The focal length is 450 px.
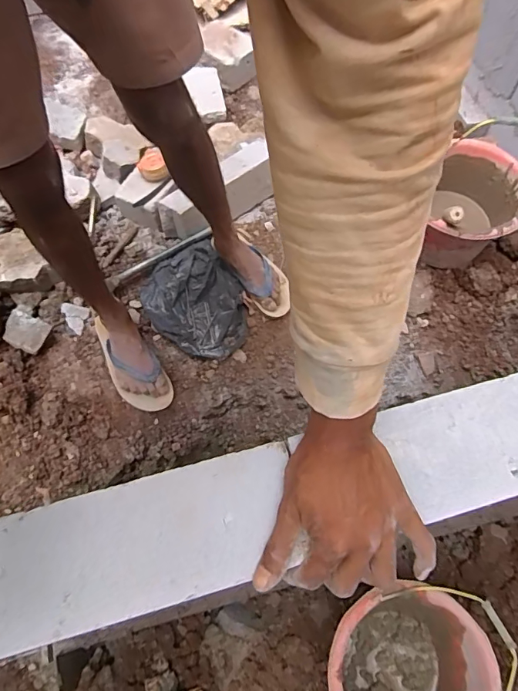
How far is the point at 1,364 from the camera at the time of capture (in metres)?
1.00

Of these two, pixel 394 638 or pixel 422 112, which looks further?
pixel 394 638

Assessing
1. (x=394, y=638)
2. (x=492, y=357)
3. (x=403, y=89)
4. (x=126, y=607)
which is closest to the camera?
(x=403, y=89)

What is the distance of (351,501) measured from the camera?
336mm

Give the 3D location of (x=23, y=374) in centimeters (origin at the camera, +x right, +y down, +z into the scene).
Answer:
(-52.4, 6.4, 101.1)

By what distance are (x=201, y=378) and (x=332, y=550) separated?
2.522 ft

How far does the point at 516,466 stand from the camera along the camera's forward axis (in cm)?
39.1

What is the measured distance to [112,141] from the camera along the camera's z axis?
123.8 centimetres

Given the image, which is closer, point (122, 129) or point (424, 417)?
point (424, 417)

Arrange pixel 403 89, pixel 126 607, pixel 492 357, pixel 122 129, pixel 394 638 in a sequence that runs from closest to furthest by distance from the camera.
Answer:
pixel 403 89
pixel 126 607
pixel 394 638
pixel 492 357
pixel 122 129

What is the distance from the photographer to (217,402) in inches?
42.15

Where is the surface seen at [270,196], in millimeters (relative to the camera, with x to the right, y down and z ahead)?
(30, -405, 1234)

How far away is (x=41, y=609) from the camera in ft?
1.12

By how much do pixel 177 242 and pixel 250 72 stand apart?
70.6 cm

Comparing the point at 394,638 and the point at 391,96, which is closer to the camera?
the point at 391,96

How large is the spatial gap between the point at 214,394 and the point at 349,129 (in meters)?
0.88

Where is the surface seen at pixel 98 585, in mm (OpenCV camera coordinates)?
(-124, 185, 349)

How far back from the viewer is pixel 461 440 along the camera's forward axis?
15.85 inches

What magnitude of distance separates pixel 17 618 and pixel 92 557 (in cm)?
6.3

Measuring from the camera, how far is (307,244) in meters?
0.27

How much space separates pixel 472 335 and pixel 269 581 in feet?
3.23

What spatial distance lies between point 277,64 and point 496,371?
3.785ft

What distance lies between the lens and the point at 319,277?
28.0cm
